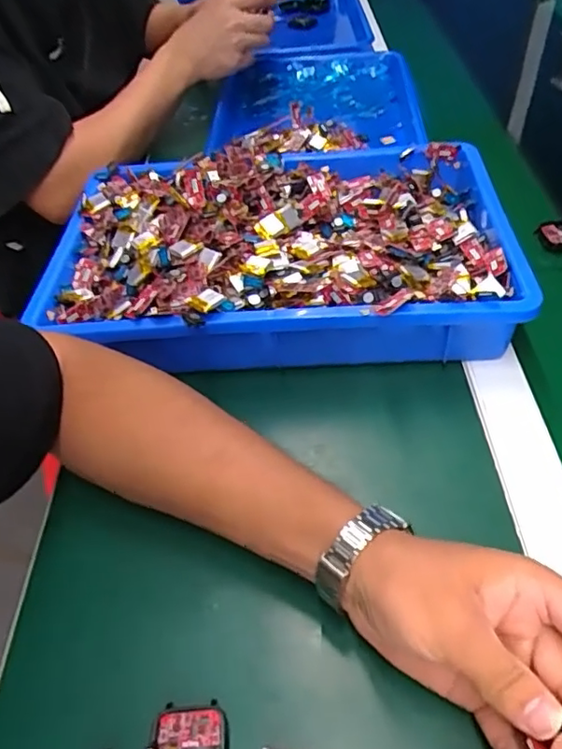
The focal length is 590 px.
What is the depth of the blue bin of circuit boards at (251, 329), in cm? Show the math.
Opposite edges: (22, 316), (538, 284)
True span: about 43.9 cm
Span in the image = sqrt((538 - 22)^2 + (316 - 284)^2) = 517 px
Distance = focal length * true span / span in the image = 590 * 43.9 / 517 = 50.1 cm
